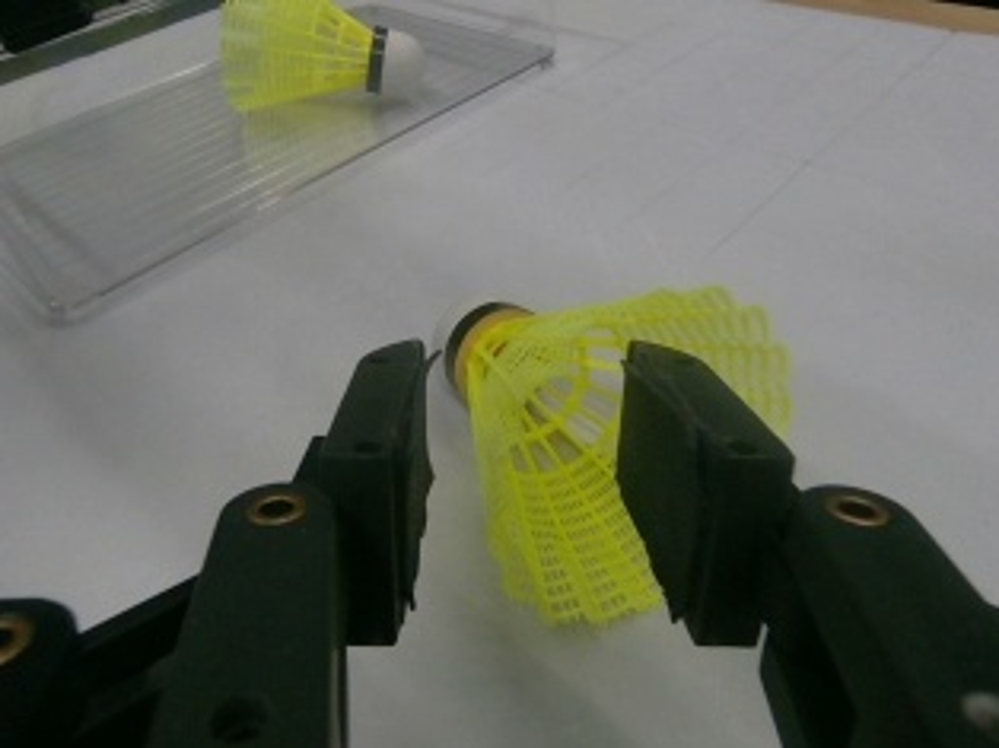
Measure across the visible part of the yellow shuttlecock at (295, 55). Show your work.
Actual size ≈ 8.1 cm
Endpoints: (224, 55), (421, 55)
Size in the image = 421 - 224 = 197 px
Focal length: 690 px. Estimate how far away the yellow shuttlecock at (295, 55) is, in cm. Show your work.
Depth = focal length * actual size / size in the image = 690 * 8.1 / 197 = 28.4 cm
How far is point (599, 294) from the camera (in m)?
0.204
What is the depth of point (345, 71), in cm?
28.8
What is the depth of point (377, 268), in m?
0.223
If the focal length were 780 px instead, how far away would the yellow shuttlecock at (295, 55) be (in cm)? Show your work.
Depth = focal length * actual size / size in the image = 780 * 8.1 / 197 = 32.1 cm
